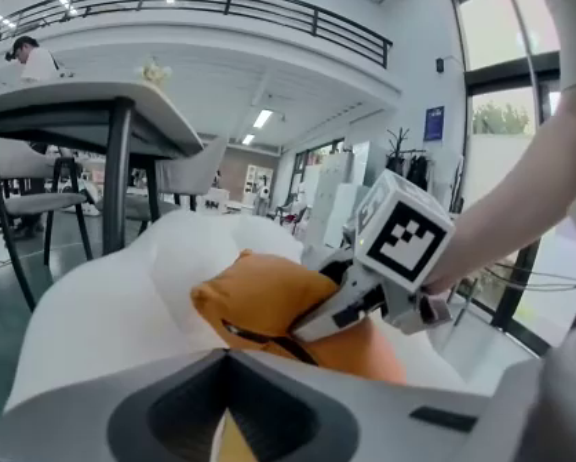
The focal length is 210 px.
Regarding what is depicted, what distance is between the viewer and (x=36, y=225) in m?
0.97

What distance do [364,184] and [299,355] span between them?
3.28m

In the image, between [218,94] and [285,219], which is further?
[285,219]

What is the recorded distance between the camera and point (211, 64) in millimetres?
2495

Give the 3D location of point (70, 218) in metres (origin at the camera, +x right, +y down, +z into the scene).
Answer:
(-2.208, -0.186, 1.412)

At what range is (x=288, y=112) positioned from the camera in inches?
174.65

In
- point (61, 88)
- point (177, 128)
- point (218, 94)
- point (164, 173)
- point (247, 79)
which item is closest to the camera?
point (61, 88)

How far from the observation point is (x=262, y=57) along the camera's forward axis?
2.27m

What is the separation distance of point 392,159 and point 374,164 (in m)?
0.66

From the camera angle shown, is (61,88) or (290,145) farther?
(290,145)

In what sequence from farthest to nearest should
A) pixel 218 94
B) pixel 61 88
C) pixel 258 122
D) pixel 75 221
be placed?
pixel 258 122 > pixel 218 94 > pixel 75 221 > pixel 61 88

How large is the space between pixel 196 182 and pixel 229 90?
3.66 meters

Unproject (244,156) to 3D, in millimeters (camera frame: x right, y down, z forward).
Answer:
(-1220, -2252, 5993)

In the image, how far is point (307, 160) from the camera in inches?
222.59

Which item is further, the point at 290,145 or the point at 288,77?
the point at 290,145

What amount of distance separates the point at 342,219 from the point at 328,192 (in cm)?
77.1

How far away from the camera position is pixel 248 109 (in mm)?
4229

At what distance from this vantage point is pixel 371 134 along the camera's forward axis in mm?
3527

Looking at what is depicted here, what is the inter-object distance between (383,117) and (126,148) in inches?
152.68

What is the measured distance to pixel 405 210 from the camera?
6.09 inches

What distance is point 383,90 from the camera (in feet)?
9.36

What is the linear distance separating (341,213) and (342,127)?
2.19 m

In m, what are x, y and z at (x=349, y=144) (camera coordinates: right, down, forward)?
(1.274, -1.731, 4.170)
